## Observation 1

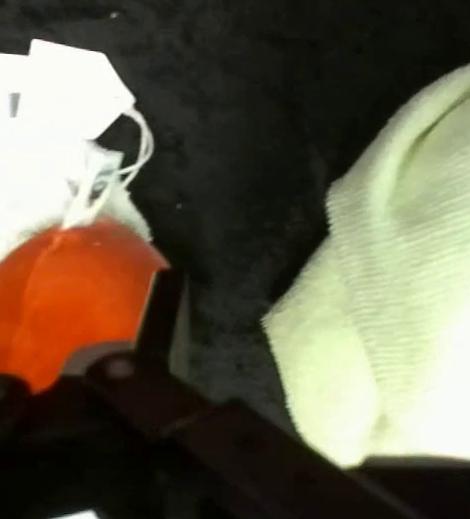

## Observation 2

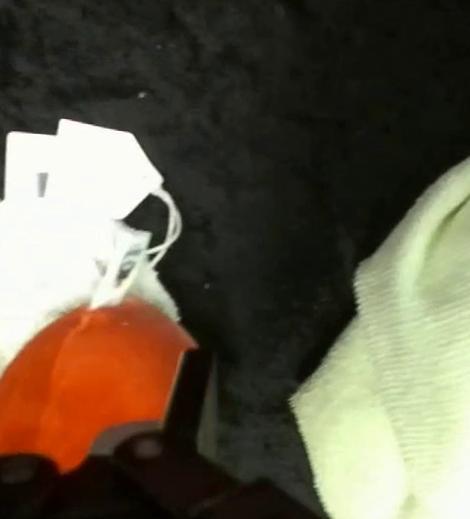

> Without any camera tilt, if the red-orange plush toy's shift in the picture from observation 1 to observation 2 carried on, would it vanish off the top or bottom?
bottom
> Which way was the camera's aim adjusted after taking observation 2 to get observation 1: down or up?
down
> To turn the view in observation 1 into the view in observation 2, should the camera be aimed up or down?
up
